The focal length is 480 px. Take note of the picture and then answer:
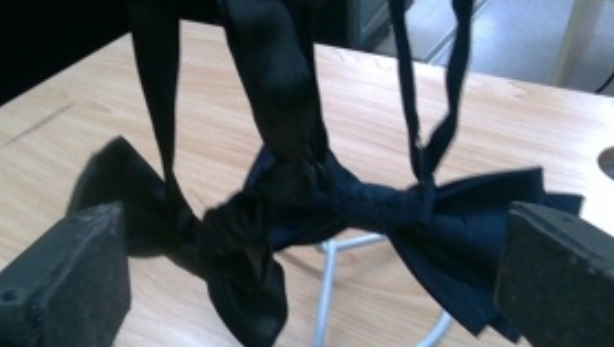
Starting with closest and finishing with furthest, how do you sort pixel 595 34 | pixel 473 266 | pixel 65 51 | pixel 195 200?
pixel 473 266 → pixel 195 200 → pixel 65 51 → pixel 595 34

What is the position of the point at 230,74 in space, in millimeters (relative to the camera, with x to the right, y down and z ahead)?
(-78, -100, 489)

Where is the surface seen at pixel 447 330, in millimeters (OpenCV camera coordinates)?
(74, 83, 254)

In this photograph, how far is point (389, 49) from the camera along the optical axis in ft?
6.166

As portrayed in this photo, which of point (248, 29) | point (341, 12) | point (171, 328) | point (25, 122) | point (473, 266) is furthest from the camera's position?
point (341, 12)

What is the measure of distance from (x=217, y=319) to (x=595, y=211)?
24.3 cm

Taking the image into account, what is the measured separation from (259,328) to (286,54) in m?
0.100

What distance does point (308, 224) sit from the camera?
0.165m

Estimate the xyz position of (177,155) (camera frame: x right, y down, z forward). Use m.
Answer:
(-0.107, -0.014, 0.392)

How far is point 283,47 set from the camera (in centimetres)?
12.5

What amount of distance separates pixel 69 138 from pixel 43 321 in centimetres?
41.1

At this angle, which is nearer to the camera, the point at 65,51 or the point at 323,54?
the point at 323,54

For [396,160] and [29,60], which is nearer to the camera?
[396,160]

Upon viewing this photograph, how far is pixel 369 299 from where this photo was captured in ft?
0.891

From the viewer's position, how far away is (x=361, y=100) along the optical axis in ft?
1.415

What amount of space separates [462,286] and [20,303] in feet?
0.429

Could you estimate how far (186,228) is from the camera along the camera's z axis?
0.537 ft

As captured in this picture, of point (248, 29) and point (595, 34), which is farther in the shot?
point (595, 34)

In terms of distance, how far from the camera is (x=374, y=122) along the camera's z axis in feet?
1.320

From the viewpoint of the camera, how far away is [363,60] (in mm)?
485

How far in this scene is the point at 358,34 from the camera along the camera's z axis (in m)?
1.646

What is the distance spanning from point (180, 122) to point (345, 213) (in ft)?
0.987

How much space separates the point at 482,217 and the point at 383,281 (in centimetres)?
13.7
